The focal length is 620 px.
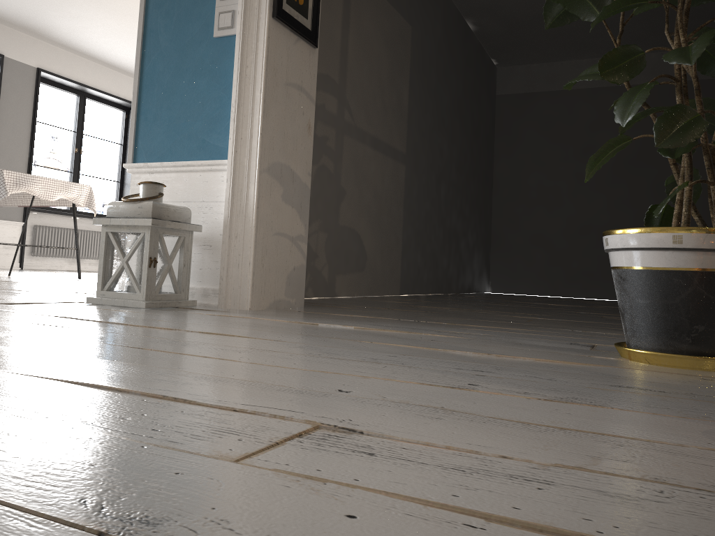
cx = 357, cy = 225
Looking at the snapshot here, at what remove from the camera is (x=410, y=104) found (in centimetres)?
526

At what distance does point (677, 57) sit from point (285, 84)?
1681mm

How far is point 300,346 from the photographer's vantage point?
1.35m

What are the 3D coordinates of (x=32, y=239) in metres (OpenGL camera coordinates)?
(-4.37, -0.18, -8.31)

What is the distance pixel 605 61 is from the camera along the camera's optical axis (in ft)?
4.95

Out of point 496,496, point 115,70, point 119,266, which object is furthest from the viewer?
point 115,70

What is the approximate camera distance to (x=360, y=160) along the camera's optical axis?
4343 mm

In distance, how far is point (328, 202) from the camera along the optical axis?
3.91 m

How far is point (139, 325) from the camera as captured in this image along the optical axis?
1603 millimetres

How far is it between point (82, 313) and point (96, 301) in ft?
1.48

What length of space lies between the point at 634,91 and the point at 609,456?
3.47ft

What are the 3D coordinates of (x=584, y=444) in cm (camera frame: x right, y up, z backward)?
(23, -23, -64)

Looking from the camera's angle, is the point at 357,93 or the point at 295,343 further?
the point at 357,93

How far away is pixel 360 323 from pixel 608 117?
21.6 feet

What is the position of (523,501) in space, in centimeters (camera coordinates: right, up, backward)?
(12, -21, -46)

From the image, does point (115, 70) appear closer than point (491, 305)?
No

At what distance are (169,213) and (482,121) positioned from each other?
583 centimetres

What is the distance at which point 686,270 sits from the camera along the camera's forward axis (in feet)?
4.23

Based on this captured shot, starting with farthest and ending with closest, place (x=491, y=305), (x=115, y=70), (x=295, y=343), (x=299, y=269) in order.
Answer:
(x=115, y=70), (x=491, y=305), (x=299, y=269), (x=295, y=343)

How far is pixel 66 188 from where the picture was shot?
195 inches

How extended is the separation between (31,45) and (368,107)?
18.9ft

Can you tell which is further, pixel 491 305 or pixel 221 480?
pixel 491 305

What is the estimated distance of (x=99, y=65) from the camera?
8973 mm
